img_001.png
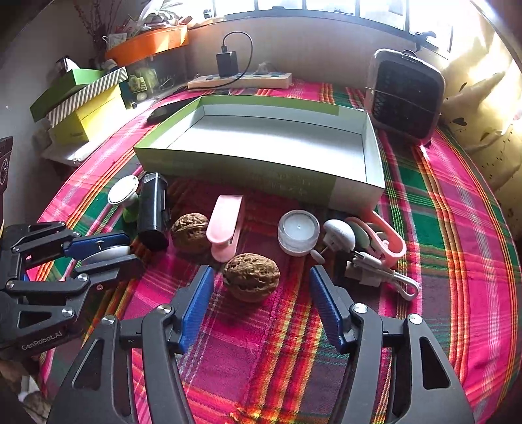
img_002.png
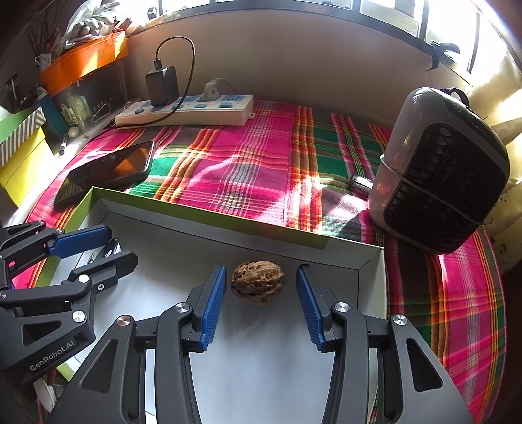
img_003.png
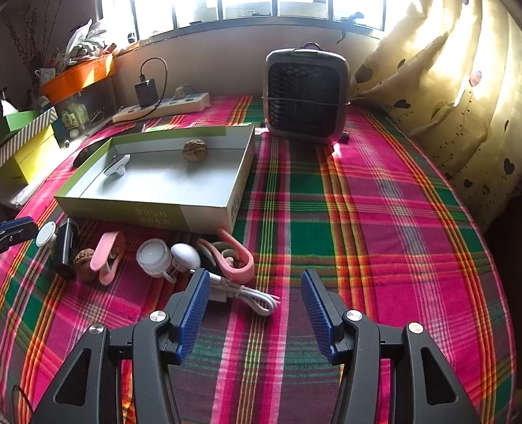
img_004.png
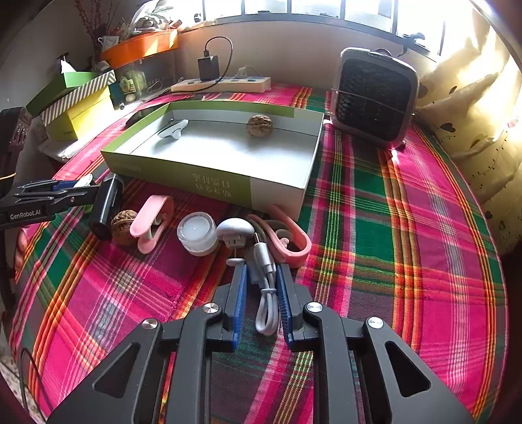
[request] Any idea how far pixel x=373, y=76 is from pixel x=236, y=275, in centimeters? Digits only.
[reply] 26.9
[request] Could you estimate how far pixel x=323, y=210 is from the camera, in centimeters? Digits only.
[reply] 16.5
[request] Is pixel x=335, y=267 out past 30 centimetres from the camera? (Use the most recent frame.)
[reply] no
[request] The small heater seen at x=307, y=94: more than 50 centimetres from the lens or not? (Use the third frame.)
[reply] no
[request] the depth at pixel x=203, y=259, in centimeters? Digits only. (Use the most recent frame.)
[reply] 13.8
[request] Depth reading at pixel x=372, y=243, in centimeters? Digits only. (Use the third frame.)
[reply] 17.6
